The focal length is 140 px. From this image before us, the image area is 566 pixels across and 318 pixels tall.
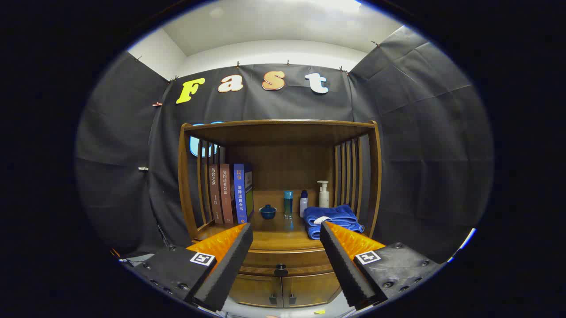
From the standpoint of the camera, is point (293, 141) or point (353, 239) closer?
point (353, 239)

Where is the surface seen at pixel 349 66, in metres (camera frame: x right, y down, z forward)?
(0.625, -1.128, 1.005)

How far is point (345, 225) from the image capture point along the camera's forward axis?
0.382 m

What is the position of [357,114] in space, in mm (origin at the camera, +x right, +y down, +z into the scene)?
(583, -478, 1018)

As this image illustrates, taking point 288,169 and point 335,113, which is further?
point 335,113

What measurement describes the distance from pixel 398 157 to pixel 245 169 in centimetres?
89.1

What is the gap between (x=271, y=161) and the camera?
0.691 metres

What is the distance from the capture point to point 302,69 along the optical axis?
1021 mm

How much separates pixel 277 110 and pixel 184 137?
798mm

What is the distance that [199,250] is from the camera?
0.071 metres

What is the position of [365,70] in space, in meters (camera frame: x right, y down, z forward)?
(0.669, -0.915, 0.823)

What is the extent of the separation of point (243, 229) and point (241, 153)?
1.981 ft

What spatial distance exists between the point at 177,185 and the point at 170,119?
682mm

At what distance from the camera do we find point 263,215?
55.3cm

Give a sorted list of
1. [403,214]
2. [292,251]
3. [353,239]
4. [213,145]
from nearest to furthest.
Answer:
[353,239]
[292,251]
[213,145]
[403,214]

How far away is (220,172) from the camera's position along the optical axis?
49.4cm

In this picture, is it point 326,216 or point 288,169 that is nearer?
point 326,216

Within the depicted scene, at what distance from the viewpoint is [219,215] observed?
18.73 inches

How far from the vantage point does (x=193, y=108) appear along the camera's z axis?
37.66 inches

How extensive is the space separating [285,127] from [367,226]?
15.95 inches

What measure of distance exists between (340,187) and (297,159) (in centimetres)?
25.4

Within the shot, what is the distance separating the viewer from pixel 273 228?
475 millimetres

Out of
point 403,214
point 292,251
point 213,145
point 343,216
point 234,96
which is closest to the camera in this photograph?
point 292,251
